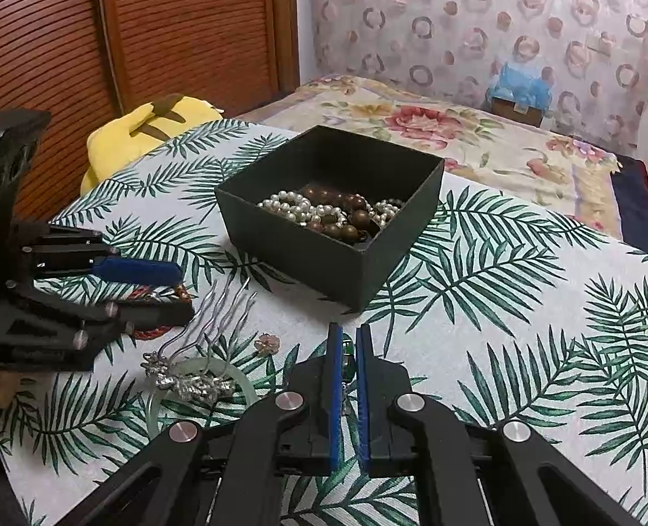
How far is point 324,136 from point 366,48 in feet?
6.712

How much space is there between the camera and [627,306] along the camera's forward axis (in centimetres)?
19.4

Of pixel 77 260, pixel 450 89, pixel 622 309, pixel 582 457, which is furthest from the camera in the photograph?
pixel 450 89

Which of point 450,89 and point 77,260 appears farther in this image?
point 450,89

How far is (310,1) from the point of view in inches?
70.85

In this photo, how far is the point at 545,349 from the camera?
185mm

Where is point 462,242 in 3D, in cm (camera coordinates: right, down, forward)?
(11.3, -1.6, 26.1)

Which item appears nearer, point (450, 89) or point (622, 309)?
point (622, 309)

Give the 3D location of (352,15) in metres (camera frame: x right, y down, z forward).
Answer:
(0.151, -1.592, 1.756)

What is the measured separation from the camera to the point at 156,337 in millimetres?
216

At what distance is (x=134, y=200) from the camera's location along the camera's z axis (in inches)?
13.58

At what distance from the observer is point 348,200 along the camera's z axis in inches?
10.99

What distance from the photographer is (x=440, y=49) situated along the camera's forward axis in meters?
1.651

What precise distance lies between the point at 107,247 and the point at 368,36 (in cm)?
221.1

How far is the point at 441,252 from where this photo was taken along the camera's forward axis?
255mm

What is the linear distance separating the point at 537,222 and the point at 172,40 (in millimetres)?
1086

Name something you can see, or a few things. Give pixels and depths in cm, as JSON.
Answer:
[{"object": "palm-leaf printed tablecloth", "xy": [544, 321], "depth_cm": 20.0}, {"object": "small pink flower ornament", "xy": [268, 341], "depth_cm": 21.1}, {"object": "silver ornamental hair comb", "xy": [197, 354], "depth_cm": 20.6}, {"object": "open black square cardboard box", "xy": [340, 266], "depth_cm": 19.8}]

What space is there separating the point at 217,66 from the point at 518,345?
1.233 metres
